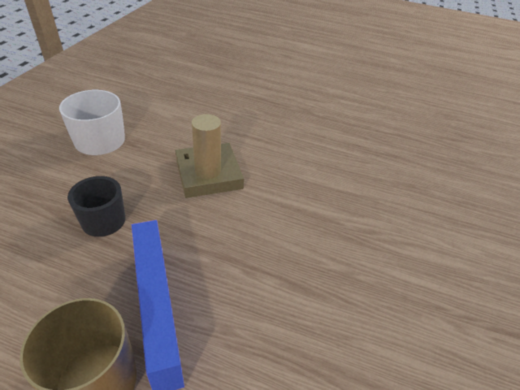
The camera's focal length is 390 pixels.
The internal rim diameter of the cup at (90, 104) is 6.7 cm.
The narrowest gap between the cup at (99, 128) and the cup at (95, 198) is 8.7 cm.
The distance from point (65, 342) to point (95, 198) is 16.8 cm.
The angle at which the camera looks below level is 44 deg.
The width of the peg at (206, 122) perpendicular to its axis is 3.1 cm.
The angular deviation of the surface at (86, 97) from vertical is 2 deg.
